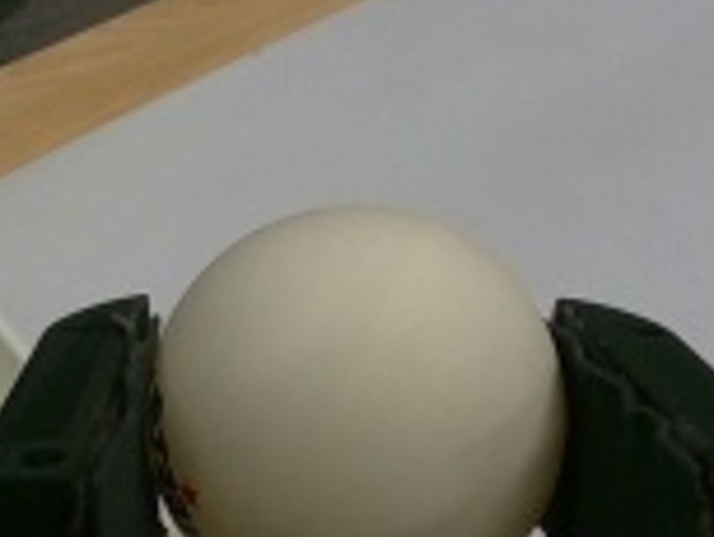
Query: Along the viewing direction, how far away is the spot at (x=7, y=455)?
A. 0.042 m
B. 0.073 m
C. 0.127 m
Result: B.
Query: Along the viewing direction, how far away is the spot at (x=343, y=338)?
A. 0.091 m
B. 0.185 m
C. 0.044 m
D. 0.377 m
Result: A.
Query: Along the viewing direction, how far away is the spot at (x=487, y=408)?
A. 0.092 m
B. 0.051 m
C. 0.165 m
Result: A.
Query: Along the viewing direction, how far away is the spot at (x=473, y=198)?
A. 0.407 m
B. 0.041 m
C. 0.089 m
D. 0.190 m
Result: A.
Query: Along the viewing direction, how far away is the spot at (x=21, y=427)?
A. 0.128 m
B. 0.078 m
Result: B.
